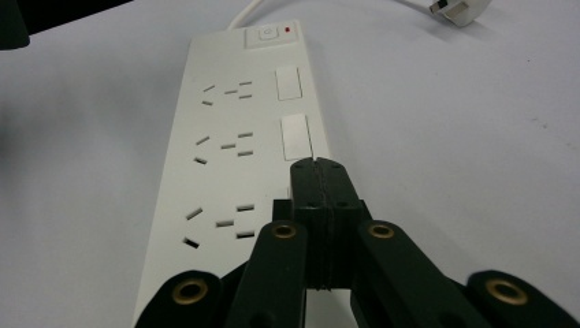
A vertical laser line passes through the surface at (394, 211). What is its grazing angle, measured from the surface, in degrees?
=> about 90°
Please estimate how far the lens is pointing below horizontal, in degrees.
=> about 53°
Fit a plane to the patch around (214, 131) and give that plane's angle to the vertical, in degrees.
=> about 89°
